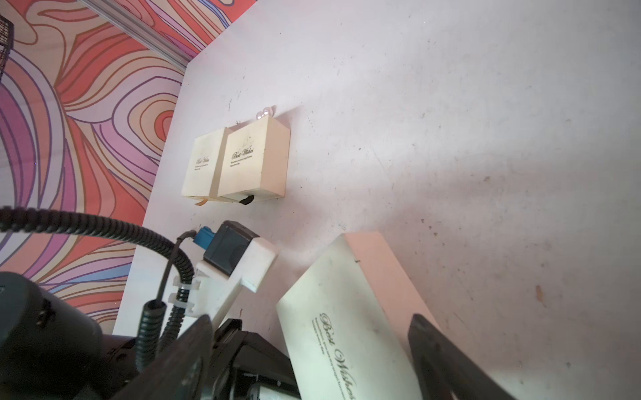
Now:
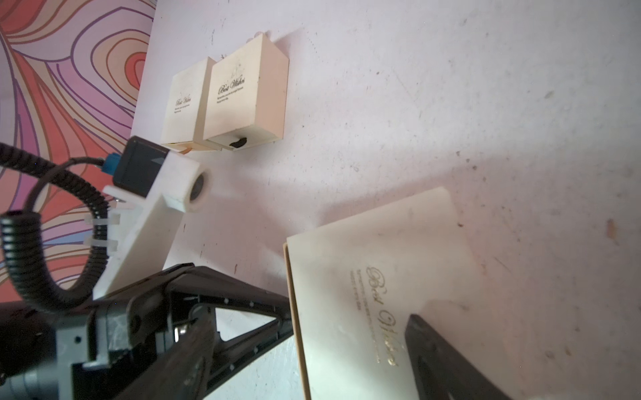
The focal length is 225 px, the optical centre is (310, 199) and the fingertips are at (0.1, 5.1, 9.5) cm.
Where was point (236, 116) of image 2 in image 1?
[245, 179]
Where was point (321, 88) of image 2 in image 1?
[316, 157]
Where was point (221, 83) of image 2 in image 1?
[234, 150]
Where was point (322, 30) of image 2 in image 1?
[317, 109]
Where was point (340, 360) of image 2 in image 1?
out of view
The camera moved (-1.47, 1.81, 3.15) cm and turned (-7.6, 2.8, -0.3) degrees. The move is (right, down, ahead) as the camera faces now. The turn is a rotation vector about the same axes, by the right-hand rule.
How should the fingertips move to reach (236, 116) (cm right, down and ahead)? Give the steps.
Match in image 1: (245, 179)
Lens distortion: small, but non-square pixels can throw off triangulation
Depth by eye ~ 20.4 cm
Right of the camera ~ -6.7 cm
Down from the camera ~ -7.1 cm
From the fingertips = (right, down, depth) - fingertips = (-6.7, -7.1, 20.4) - (0.1, 5.1, 9.5) = (-6.8, -12.2, 10.9) cm
Between the fingers? no
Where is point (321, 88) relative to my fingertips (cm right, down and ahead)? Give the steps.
Match in image 1: (316, 157)
Lens distortion: small, but non-square pixels can throw off triangulation
Depth by eye ~ 19.6 cm
Right of the camera ~ 1.0 cm
Down from the camera ~ -9.1 cm
From the fingertips = (right, down, depth) - fingertips = (1.0, -9.1, 19.6) - (0.1, 5.1, 9.5) = (0.9, -14.2, 10.1) cm
Between the fingers? no
